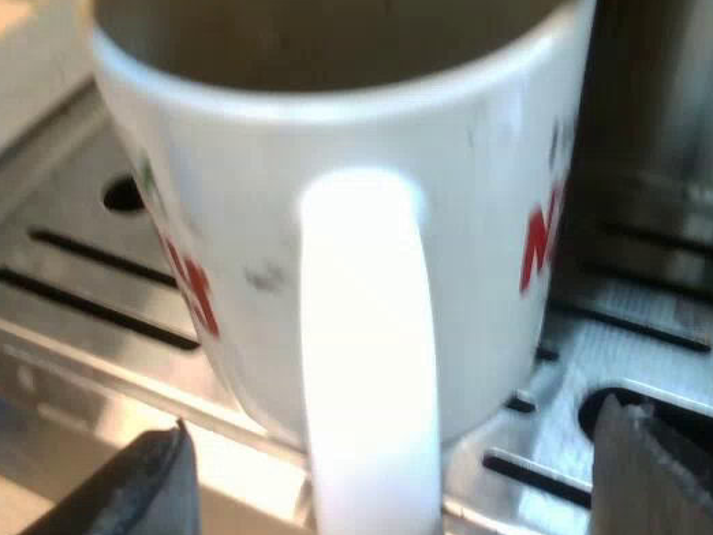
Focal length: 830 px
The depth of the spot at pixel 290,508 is 17.5 centimeters.
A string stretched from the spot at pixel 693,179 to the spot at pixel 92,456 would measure 17.2 centimeters.
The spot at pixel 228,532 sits 18.8 centimeters from the camera.
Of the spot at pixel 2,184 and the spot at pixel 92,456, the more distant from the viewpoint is the spot at pixel 2,184.
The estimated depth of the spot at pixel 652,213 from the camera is 22.5 centimeters.
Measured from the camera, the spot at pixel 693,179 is 23.0 centimeters away.
